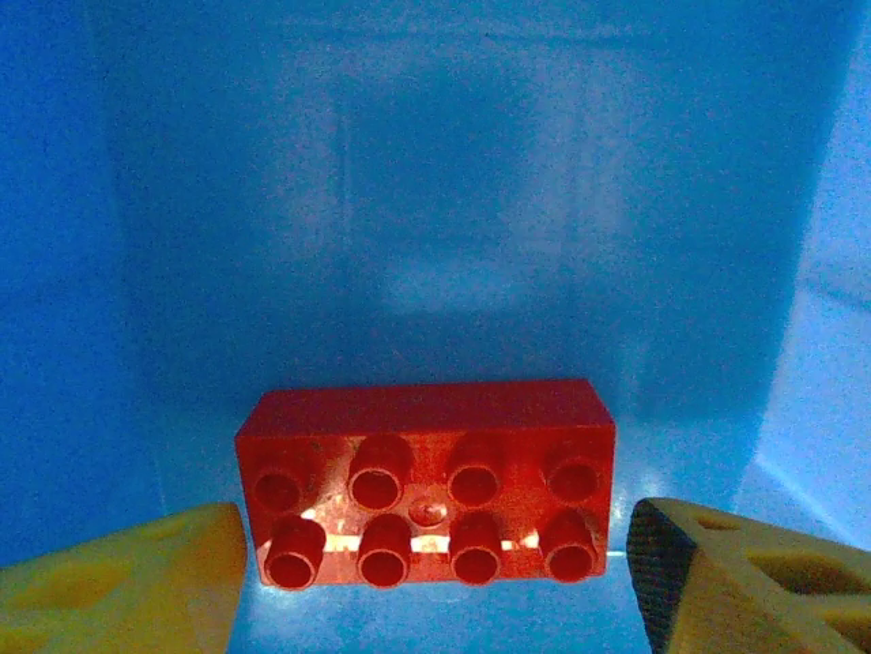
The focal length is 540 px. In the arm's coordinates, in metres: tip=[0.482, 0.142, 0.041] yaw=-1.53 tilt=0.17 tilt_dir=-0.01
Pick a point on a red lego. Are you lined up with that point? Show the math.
Red lego: pixel (477, 484)
Where the gripper would land: (437, 516)
Gap right in the image ≈ 0.007 m
Gap up in the image ≈ 0.008 m
Image right, in the arm's axes = (cos(yaw), sin(yaw)) = (cos(-1.53), sin(-1.53)) = (0.041, -0.999)
Image up, in the arm's axes = (-sin(yaw), cos(yaw)) = (0.999, 0.041)
Move = gap right * image right + gap up * image up = 0.007 * (0.041, -0.999) + 0.008 * (0.999, 0.041) = (0.008, -0.007) m
Target = tip + move = (0.482, 0.142) + (0.008, -0.007) = (0.490, 0.135) m
Length of the move = sqrt(0.008^2 + (-0.007)^2) = 0.011 m
Lined up (within 0.02 m)? 0.011 < 0.02, so yes
